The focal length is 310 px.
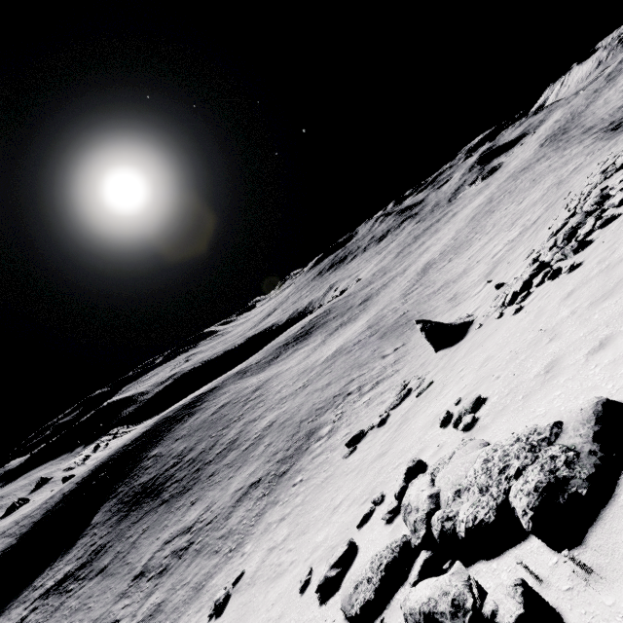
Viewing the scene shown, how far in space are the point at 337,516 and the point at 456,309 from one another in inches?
750

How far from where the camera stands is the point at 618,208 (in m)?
12.1

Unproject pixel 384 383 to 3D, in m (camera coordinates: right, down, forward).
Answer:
(5.14, 5.01, 21.80)

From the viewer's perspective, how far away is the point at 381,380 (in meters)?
22.7

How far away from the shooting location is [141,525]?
3069 centimetres

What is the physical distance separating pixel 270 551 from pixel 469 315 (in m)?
16.9

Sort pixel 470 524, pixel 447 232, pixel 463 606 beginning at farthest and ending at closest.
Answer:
pixel 447 232
pixel 470 524
pixel 463 606

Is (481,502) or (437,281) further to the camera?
(437,281)

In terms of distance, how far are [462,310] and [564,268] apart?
42.1 ft

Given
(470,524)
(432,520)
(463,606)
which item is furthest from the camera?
(432,520)

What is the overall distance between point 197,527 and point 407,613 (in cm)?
2550

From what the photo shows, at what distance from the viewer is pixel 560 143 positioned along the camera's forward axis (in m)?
70.9

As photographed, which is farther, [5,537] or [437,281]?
[5,537]

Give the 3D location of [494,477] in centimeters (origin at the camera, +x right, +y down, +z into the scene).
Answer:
(264, 240, 451)

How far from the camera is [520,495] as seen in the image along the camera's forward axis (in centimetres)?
385

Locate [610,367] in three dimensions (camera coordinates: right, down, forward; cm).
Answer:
(472, 88, 491)

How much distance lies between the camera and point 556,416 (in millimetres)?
5113

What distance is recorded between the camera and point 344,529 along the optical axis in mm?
9531

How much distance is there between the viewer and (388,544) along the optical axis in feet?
19.1

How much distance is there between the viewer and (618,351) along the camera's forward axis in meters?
5.07

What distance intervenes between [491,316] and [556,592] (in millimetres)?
14181

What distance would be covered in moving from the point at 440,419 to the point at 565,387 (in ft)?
14.3
